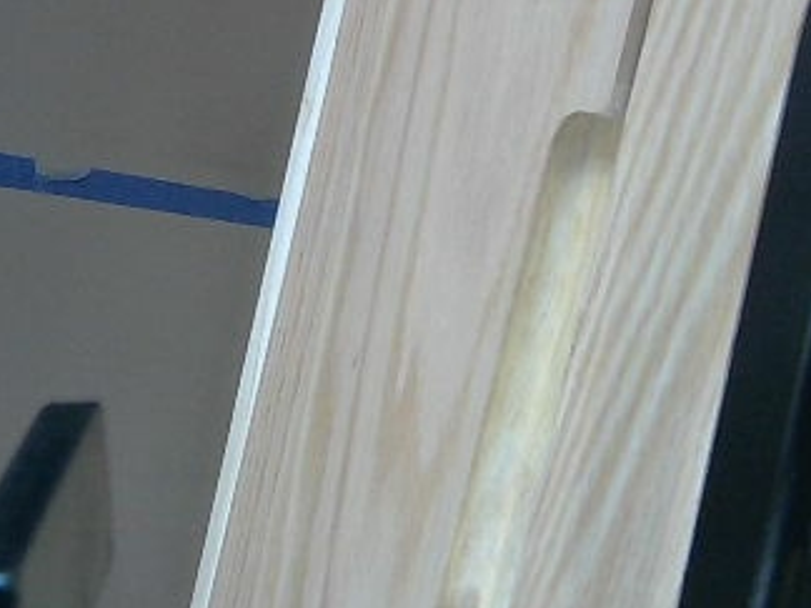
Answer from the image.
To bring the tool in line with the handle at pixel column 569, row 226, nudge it right.
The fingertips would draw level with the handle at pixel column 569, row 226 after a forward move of four inches.
